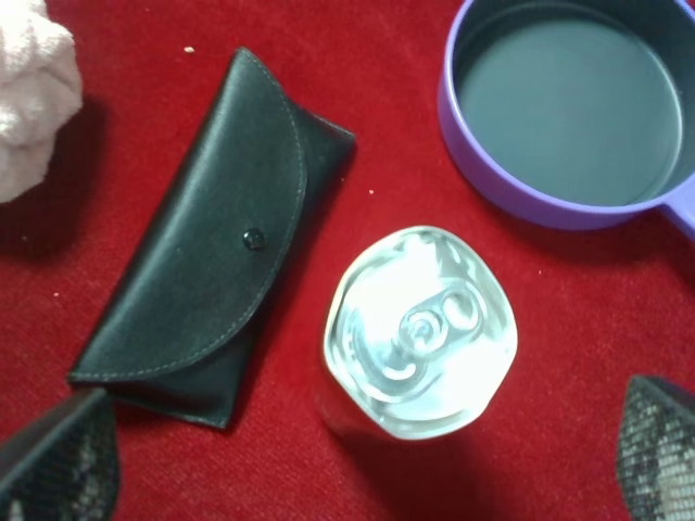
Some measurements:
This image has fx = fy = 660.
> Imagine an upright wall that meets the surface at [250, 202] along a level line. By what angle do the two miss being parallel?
70 deg.
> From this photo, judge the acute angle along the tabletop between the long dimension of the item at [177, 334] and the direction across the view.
68 deg.
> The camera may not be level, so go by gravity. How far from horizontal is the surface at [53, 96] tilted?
77 deg.
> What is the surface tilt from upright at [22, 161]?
1 deg.
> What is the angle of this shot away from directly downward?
16 deg.
